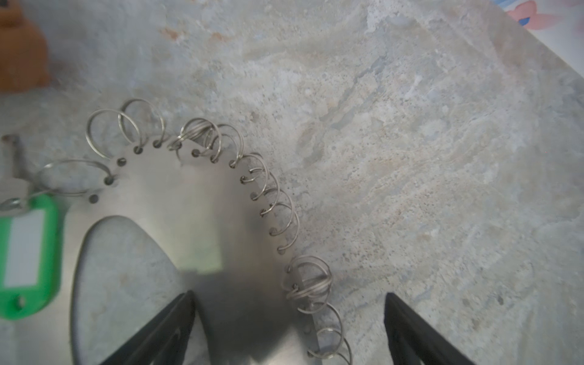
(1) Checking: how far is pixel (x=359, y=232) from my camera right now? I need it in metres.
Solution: I'd say 0.122 m.
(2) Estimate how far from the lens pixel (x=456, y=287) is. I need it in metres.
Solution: I'd estimate 0.131 m.
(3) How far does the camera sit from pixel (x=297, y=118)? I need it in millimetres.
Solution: 125 mm or so.
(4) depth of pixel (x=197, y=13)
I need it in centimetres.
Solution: 12.1 cm from the camera.
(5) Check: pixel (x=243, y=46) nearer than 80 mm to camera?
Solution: no
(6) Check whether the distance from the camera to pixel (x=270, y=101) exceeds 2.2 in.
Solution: yes
